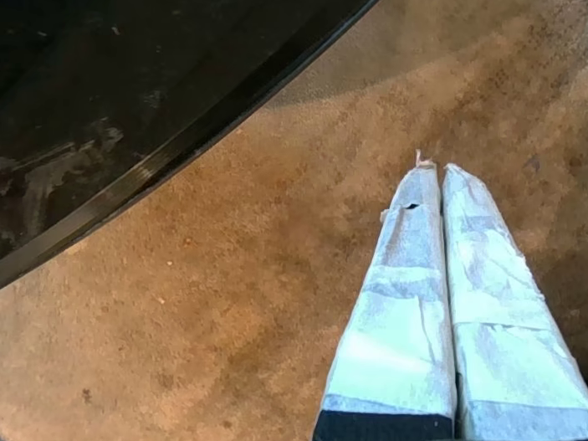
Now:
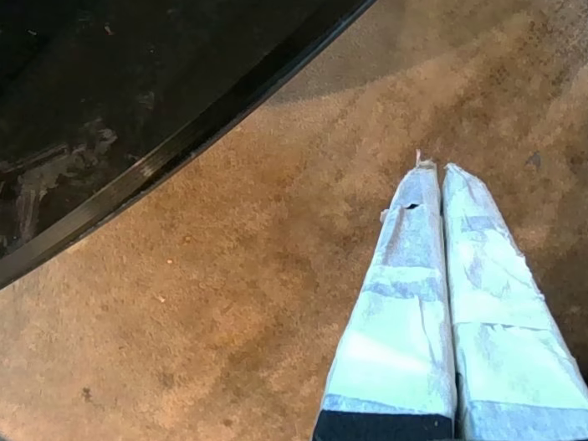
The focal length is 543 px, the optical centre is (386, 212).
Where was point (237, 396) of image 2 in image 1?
[236, 397]
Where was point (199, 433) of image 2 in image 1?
[198, 434]
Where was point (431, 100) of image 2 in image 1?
[430, 103]
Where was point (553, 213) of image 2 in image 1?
[552, 216]
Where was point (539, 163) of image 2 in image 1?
[537, 166]
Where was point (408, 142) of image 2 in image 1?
[408, 145]
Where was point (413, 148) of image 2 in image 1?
[413, 150]
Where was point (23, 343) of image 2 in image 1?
[23, 344]
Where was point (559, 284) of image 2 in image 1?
[557, 286]
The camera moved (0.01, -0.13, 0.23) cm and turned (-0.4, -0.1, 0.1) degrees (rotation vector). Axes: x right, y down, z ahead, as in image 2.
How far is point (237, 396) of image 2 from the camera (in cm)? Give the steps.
Same point in image 1: (236, 397)
Lens distortion: small
Corrected for the turn = (236, 397) rotated by (0.4, 0.1, -0.1) degrees = (238, 393)
Parallax in y = 393 - 396 = -3 px, too small to triangulate
Depth by eye: about 60.2 cm
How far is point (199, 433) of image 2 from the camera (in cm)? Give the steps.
Same point in image 1: (198, 434)
Lens distortion: small
Corrected for the turn = (198, 434) rotated by (0.4, 0.1, -0.1) degrees = (200, 430)
Parallax in y = 430 - 433 = -3 px, too small to triangulate
Depth by eye: about 61.1 cm
